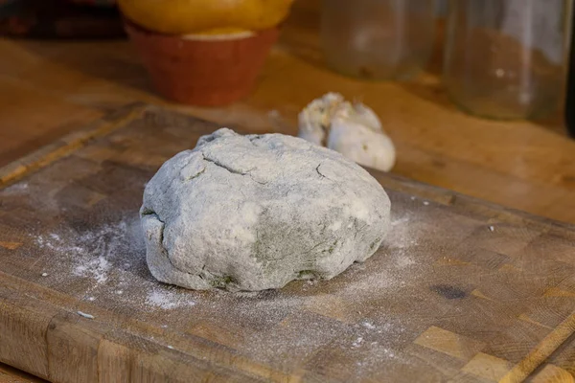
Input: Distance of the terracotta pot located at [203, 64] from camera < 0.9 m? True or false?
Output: false
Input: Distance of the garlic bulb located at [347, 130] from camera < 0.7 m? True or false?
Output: false
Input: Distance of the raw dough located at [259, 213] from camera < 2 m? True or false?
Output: true
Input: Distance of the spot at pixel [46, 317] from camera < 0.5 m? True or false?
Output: false
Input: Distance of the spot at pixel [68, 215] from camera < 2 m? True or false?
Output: true
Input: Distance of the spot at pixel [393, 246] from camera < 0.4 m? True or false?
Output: false
